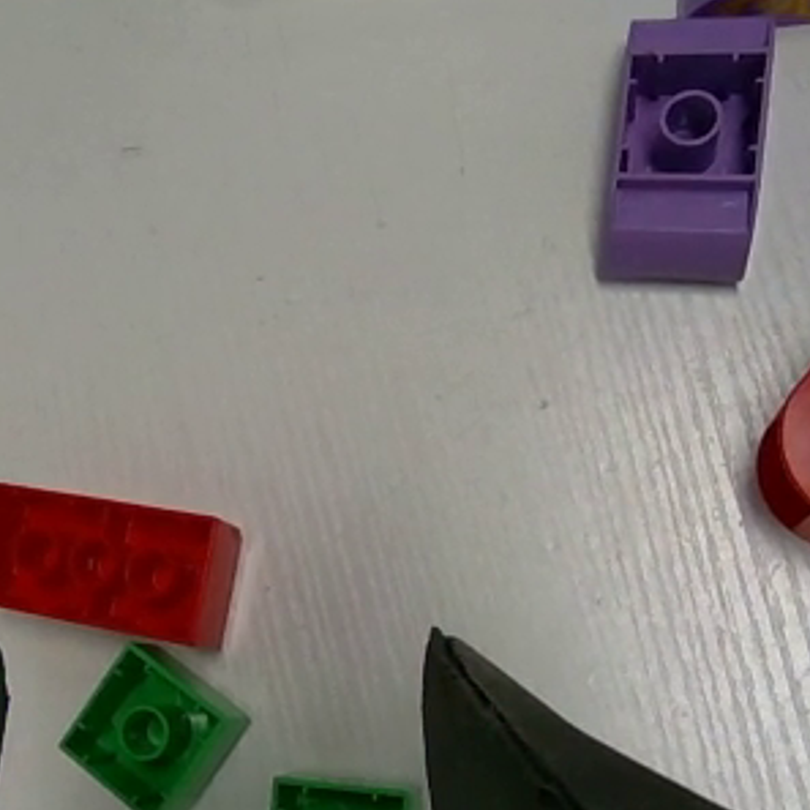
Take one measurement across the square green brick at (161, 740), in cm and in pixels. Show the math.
Real size ≈ 3.5 cm
Opposite edges: (97, 690), (211, 779)
Size in pixels = √((211 - 97)² + (779 - 690)²) = 145 px
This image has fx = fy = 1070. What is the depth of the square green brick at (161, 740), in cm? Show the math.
Depth = focal length · real size / size in pixels = 1070 · 3.5 / 145 = 25.8 cm
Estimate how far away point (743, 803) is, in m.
0.236
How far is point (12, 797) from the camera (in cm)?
28.7
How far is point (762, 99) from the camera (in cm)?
23.3
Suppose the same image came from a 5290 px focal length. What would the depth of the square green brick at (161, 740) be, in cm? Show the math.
Depth = focal length · real size / size in pixels = 5290 · 3.5 / 145 = 127.7 cm
